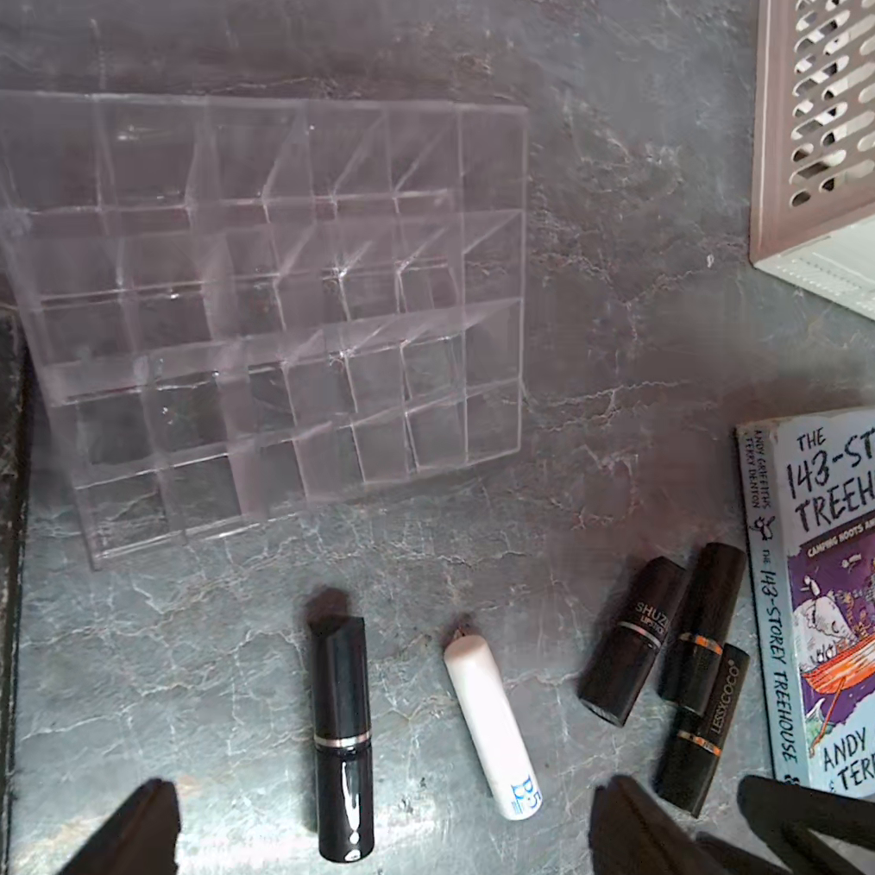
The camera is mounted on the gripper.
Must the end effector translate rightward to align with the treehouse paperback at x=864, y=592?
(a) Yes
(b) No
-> (a)
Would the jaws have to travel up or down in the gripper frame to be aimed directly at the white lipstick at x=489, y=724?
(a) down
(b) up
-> (a)
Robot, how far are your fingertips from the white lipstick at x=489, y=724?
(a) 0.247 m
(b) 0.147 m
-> (b)
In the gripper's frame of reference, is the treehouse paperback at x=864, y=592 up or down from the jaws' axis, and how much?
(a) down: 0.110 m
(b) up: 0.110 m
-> (a)
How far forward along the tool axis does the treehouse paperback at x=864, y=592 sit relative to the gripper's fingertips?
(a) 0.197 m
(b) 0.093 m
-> (a)
